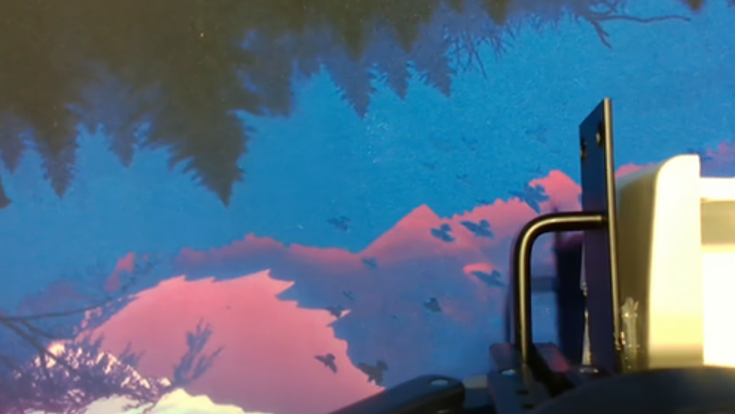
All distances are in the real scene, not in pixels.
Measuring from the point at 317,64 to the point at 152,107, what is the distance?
0.310 feet

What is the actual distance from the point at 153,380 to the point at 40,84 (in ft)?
0.574

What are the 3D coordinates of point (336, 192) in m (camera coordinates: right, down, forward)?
(-0.017, -0.008, 0.375)

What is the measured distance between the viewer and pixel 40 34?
38.8 centimetres

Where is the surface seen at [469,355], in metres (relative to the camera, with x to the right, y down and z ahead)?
(0.056, 0.081, 0.366)

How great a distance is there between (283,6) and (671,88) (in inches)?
8.72

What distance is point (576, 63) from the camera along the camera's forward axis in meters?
0.369

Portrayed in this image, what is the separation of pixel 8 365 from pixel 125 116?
149 millimetres

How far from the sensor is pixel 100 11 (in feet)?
1.270

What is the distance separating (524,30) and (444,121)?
0.224ft

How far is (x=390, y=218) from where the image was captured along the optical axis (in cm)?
37.2

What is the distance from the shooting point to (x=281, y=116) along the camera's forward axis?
14.92 inches

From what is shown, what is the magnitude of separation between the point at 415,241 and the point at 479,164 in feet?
0.183

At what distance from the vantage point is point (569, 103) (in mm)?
368

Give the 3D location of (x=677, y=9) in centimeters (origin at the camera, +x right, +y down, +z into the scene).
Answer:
(17.3, -11.0, 36.6)

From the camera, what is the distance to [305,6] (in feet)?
1.249

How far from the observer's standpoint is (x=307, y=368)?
37.0 cm

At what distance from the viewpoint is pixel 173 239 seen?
1.242 ft
